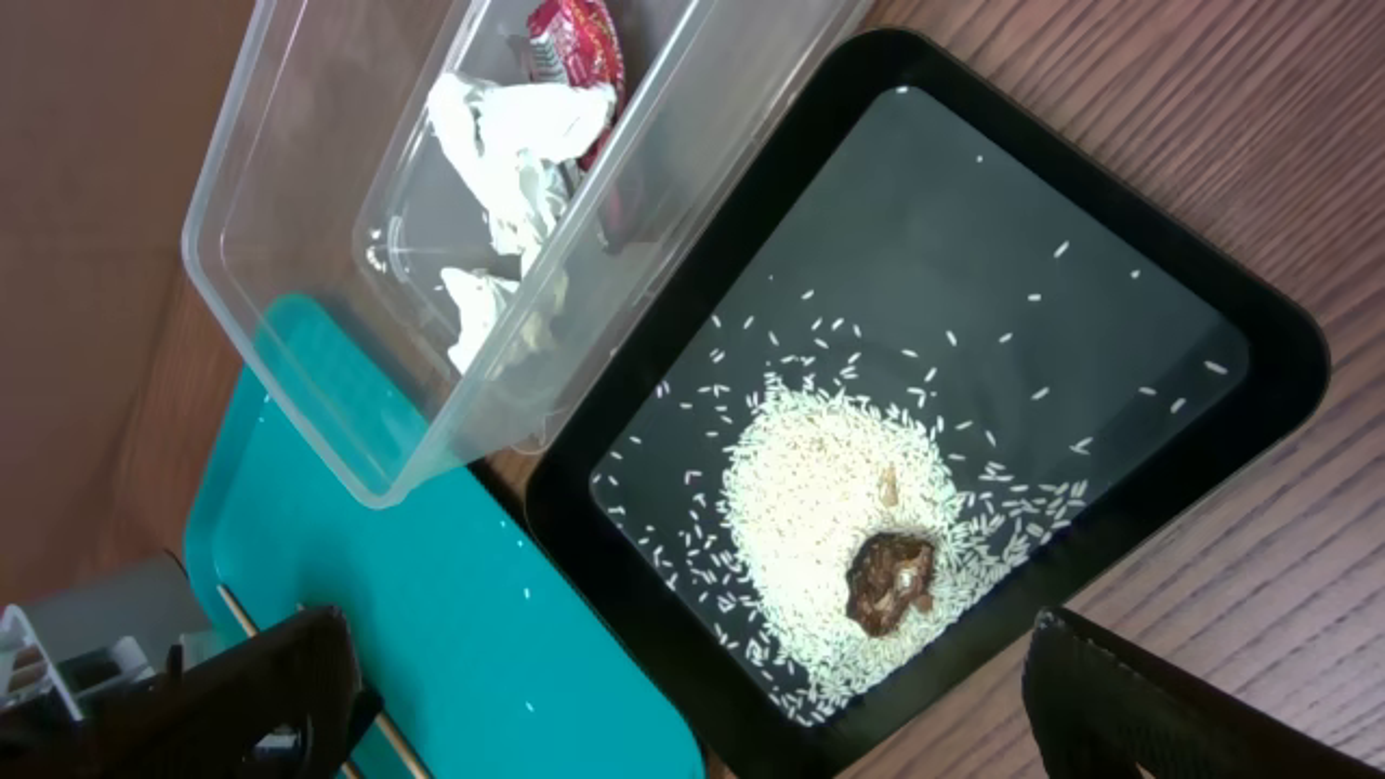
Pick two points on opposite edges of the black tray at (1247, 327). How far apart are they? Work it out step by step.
Real size ≈ 29.2 cm
Edge pixels: (705, 738), (1111, 175)
Apparent size = √((1111 - 705)² + (738 - 175)²) = 694 px
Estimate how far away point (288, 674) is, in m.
0.080
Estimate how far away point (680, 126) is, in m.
0.251
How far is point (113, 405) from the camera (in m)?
0.593
